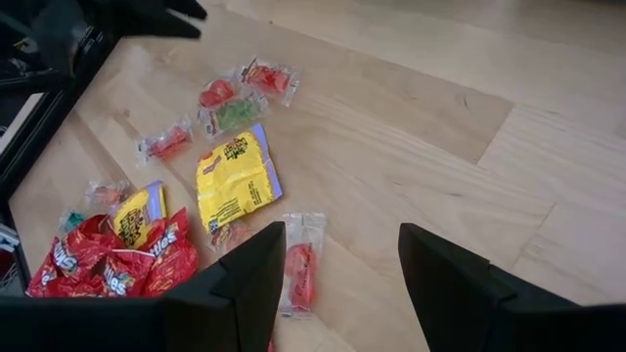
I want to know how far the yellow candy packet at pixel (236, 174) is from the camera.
Roughly 276 millimetres

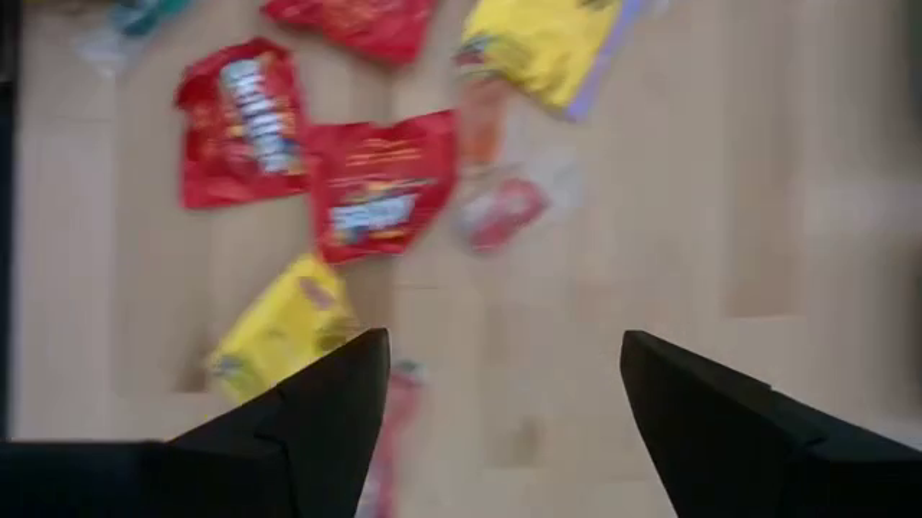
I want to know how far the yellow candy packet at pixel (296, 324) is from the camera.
Roughly 224 millimetres

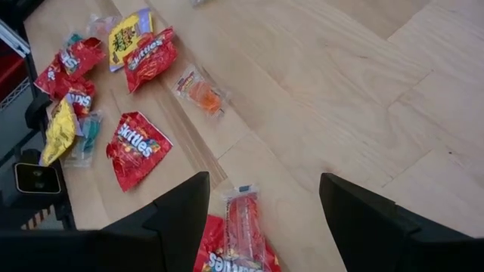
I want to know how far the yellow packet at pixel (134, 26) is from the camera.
Roughly 338 millimetres

